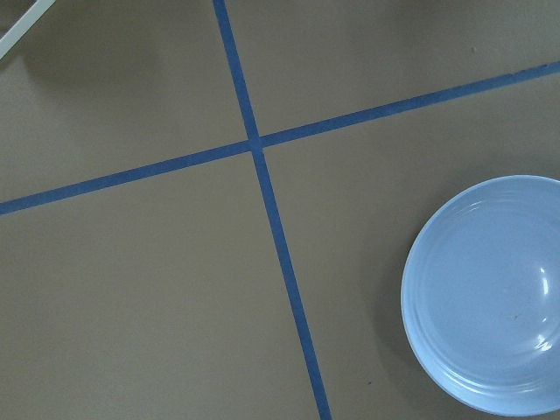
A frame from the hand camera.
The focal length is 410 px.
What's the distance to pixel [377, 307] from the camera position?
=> 363 mm
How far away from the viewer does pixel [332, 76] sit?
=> 355 mm
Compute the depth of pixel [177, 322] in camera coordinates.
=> 357 mm
